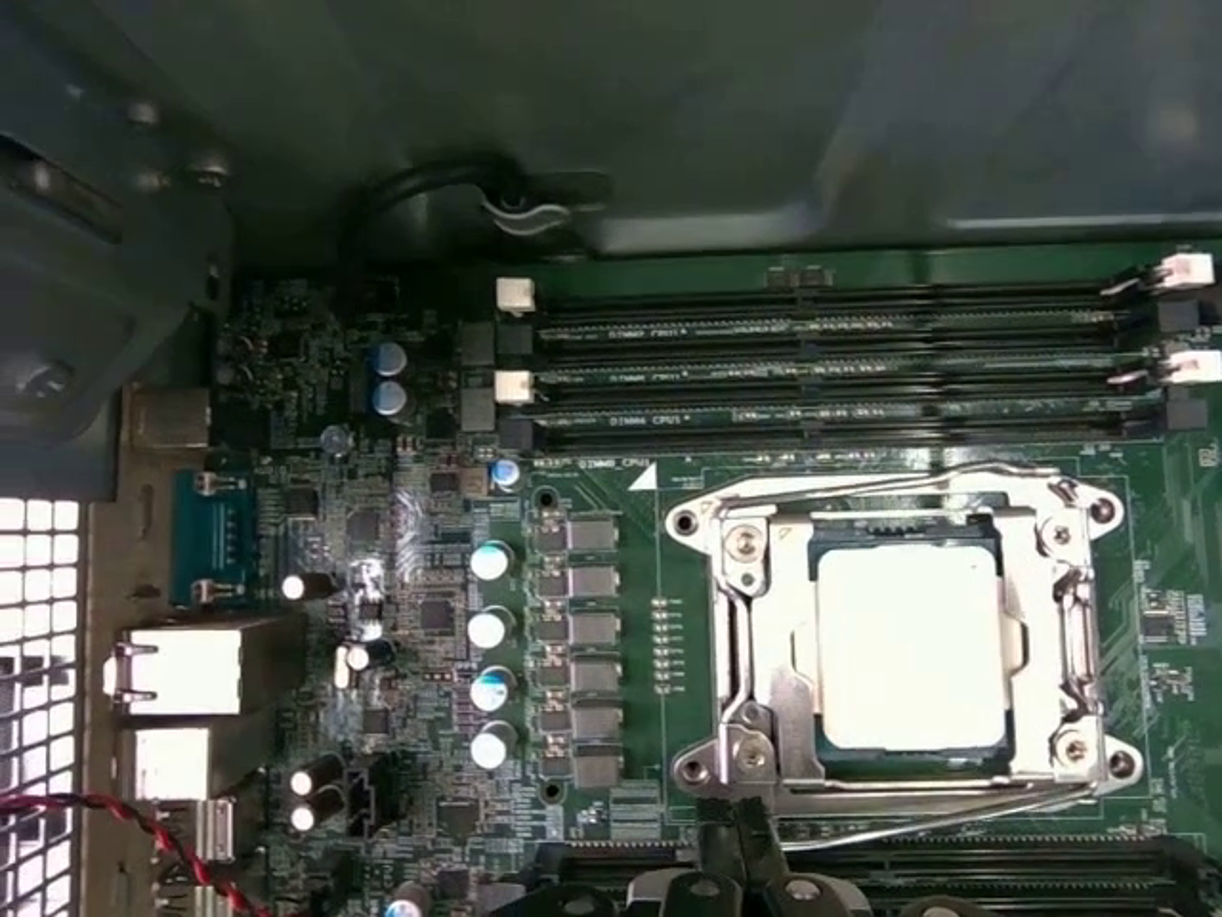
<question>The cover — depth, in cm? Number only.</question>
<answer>16.6</answer>
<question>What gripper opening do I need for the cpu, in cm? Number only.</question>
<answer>3.9</answer>
